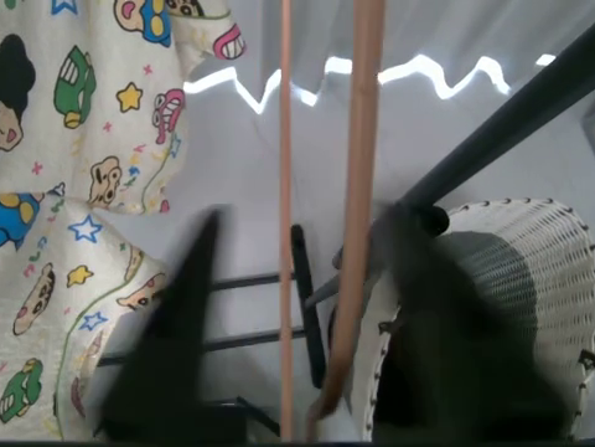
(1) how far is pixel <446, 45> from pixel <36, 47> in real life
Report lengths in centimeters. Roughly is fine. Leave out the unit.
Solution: 120
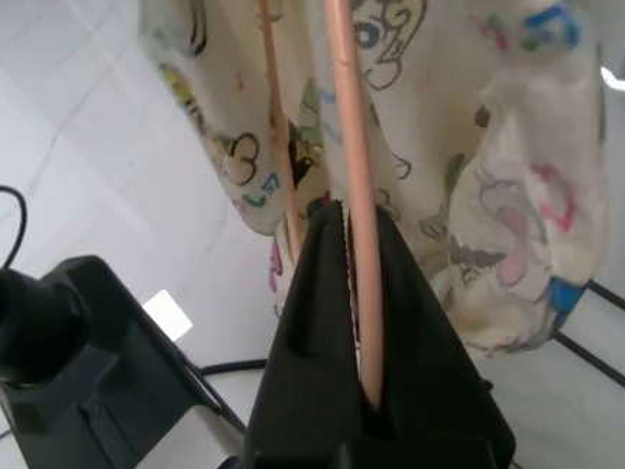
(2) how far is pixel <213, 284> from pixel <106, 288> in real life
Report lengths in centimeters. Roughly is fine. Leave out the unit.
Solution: 81
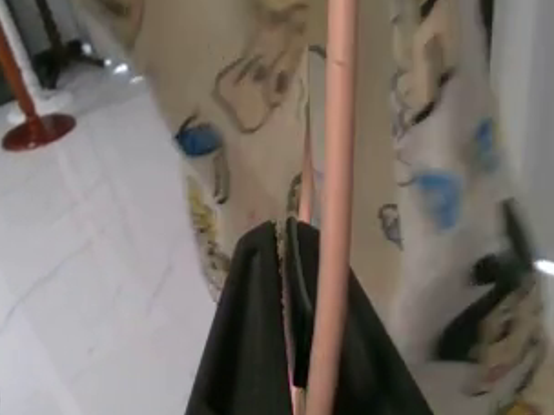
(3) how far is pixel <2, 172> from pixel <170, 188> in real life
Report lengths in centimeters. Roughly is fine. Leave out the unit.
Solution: 95
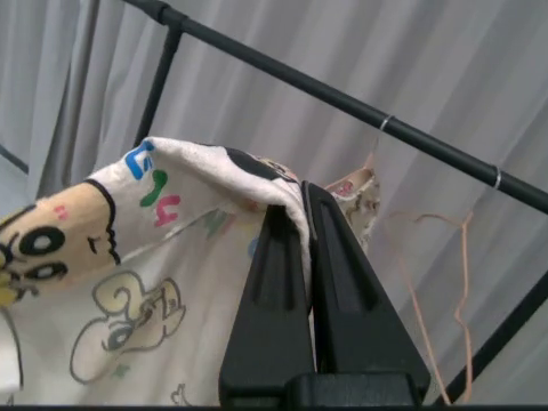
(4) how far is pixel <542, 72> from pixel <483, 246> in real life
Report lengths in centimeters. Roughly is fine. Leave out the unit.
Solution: 49
